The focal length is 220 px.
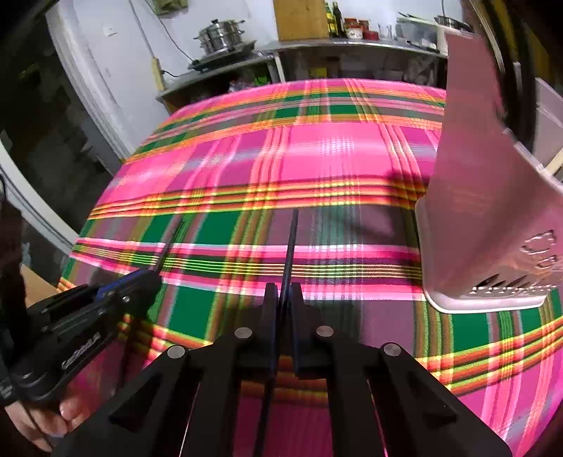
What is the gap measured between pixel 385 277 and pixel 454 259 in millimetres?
48

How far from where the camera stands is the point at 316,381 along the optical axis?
0.337 ft

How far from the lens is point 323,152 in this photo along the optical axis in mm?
207

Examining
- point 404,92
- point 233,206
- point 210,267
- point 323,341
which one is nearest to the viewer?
point 323,341

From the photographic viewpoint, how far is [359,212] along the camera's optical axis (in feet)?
0.519

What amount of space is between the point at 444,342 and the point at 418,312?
0.029 metres

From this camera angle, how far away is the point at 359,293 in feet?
0.413

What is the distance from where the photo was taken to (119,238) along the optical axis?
0.212 metres

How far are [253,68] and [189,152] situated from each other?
960 millimetres

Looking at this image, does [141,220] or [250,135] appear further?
[250,135]

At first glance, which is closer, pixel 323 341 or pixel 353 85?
pixel 323 341

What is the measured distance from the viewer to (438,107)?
0.241m

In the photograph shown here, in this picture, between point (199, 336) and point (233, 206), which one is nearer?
point (199, 336)

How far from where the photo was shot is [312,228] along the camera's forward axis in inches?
6.32

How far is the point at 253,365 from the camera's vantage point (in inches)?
2.59

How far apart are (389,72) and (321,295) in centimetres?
147.2

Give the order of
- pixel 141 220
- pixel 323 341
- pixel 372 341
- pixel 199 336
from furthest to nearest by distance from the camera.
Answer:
pixel 141 220, pixel 199 336, pixel 372 341, pixel 323 341

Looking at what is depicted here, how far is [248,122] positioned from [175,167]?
12.4 cm

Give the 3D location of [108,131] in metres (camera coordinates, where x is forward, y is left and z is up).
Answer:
(0.816, 0.967, 0.589)

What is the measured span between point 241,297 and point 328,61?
142.9 centimetres

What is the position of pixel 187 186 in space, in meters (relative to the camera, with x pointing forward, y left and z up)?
(0.229, 0.107, 0.058)

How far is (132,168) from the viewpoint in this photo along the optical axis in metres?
0.315

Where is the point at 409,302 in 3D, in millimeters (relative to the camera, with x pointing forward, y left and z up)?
(114, -80, -41)
